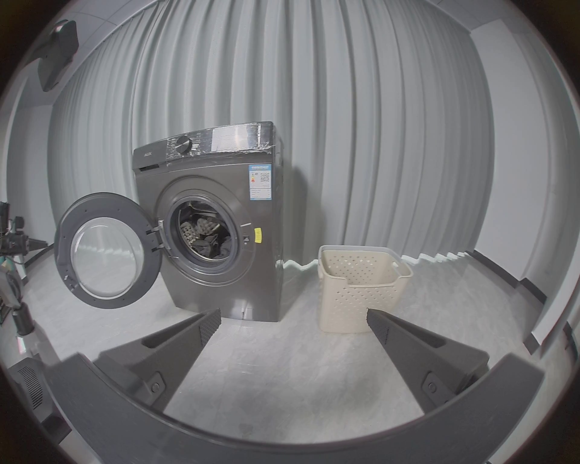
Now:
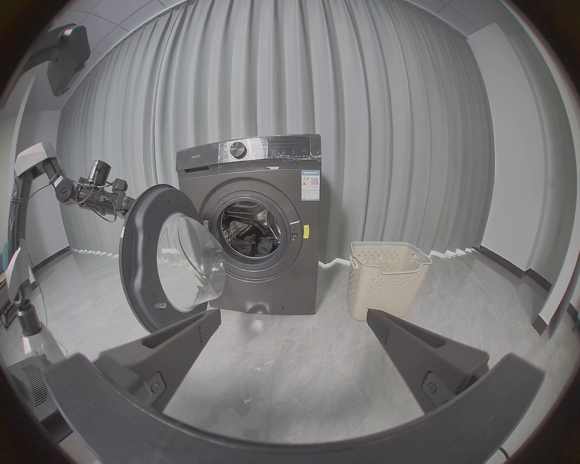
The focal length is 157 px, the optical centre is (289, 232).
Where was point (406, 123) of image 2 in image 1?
[395, 115]
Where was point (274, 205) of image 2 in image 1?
[223, 205]
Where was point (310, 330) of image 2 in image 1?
[271, 340]
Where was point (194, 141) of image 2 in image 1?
[168, 135]
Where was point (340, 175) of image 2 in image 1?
[318, 170]
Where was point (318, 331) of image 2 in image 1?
[279, 341]
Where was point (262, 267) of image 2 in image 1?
[218, 270]
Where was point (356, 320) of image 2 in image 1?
[323, 332]
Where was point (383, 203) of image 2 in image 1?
[366, 202]
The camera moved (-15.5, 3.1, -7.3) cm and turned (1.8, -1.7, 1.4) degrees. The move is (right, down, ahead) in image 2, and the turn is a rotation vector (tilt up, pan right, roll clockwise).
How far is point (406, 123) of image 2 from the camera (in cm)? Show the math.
Match in image 1: (395, 115)
Lens distortion: too large to triangulate
Estimated depth ≈ 85.6 cm
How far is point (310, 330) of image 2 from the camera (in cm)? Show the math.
Match in image 1: (271, 340)
Lens distortion: too large to triangulate
Estimated depth ≈ 68.3 cm
